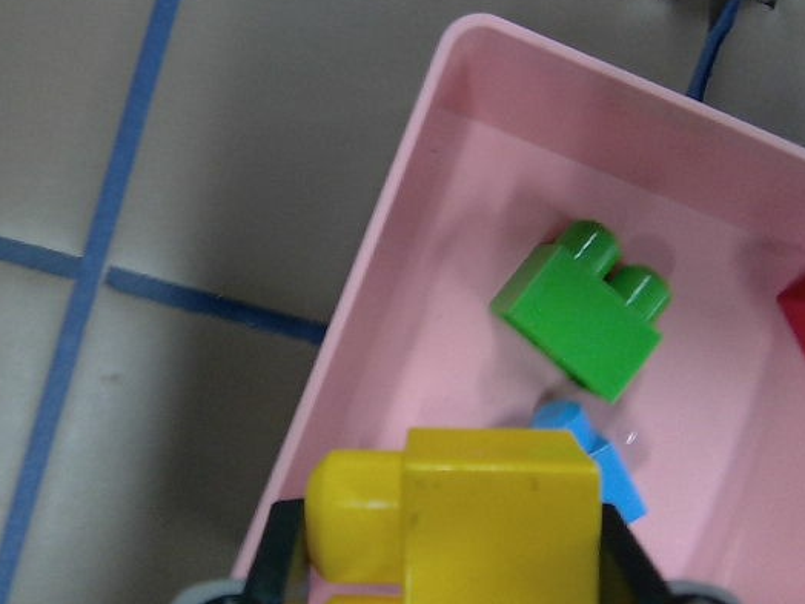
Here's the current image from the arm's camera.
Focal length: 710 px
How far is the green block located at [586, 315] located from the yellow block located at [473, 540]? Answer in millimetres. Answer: approx. 155 millimetres
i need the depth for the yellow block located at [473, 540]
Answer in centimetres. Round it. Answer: approx. 14 centimetres
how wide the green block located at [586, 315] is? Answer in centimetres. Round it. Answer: approx. 6 centimetres
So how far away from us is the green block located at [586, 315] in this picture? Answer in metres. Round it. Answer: approx. 0.28 metres
